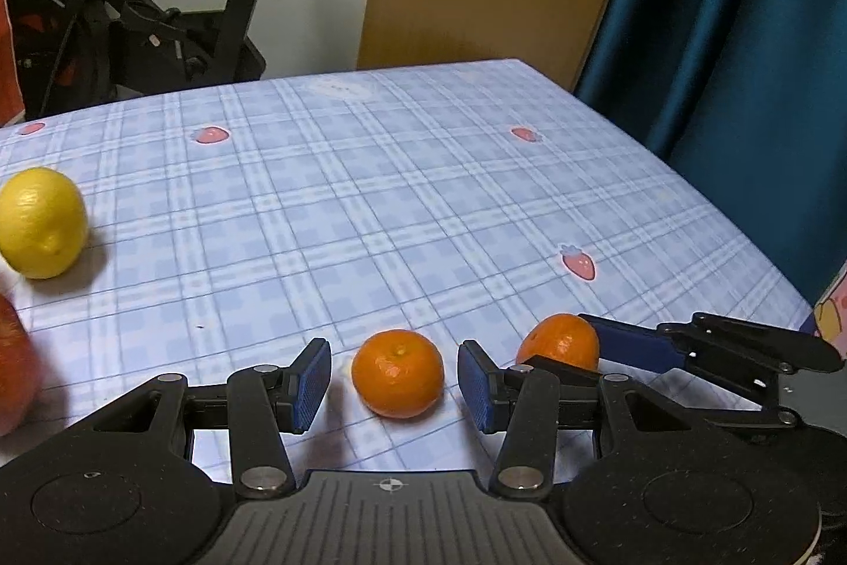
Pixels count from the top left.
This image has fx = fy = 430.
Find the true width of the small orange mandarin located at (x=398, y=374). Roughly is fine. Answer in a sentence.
That'd be about 3 centimeters.
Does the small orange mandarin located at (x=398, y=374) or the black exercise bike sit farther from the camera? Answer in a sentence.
The farther one is the black exercise bike.
